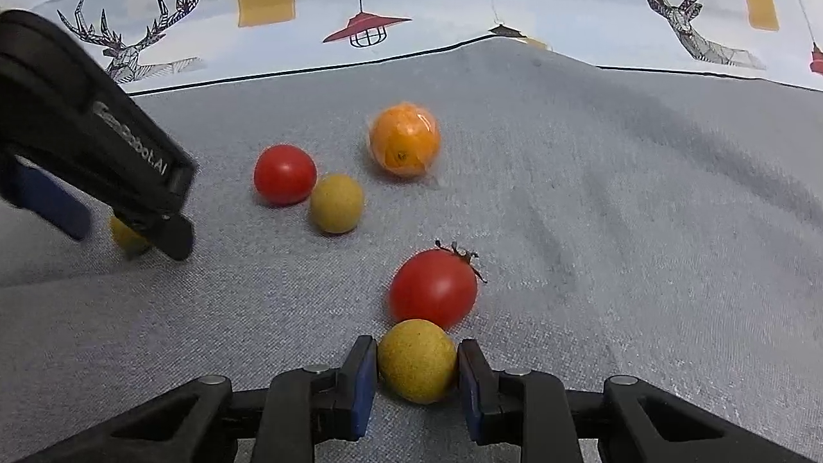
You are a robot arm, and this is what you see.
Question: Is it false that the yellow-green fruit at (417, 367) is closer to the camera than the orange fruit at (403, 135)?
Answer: No

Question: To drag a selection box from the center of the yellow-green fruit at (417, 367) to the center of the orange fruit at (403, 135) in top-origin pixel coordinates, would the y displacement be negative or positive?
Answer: Negative

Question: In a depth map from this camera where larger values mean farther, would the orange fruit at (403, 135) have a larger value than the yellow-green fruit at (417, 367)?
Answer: Yes

